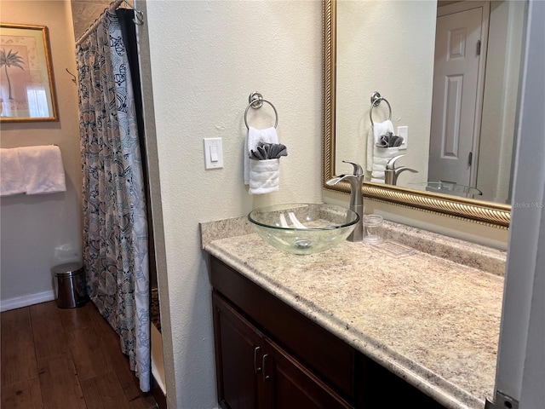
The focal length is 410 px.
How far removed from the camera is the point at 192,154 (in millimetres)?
1501

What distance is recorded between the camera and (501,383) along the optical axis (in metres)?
0.54

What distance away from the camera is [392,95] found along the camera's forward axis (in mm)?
1595

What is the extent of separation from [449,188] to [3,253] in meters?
2.87

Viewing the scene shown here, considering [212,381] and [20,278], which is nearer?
[212,381]

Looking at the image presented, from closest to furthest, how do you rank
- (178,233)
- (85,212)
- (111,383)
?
(178,233) → (111,383) → (85,212)

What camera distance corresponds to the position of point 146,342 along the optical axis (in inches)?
73.4

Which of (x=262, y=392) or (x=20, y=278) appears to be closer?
(x=262, y=392)

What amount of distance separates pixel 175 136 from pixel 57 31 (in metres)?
1.97

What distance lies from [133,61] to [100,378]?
159 cm

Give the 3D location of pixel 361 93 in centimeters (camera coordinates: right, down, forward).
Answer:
(37, -46, 168)

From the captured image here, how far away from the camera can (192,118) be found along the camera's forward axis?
4.84 ft

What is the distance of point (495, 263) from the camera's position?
120cm

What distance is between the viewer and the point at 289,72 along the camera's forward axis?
1.67 meters

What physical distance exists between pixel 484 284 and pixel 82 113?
231cm

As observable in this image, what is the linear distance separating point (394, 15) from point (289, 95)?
504mm

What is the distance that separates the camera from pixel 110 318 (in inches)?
101

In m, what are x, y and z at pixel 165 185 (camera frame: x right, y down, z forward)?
(-0.39, -0.07, 1.46)

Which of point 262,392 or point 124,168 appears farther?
point 124,168

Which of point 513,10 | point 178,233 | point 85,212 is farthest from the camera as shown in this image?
point 85,212

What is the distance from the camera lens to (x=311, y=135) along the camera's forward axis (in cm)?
179

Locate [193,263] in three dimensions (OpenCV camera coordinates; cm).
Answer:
(-31, 23, 159)

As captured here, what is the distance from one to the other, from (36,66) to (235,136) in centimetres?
195
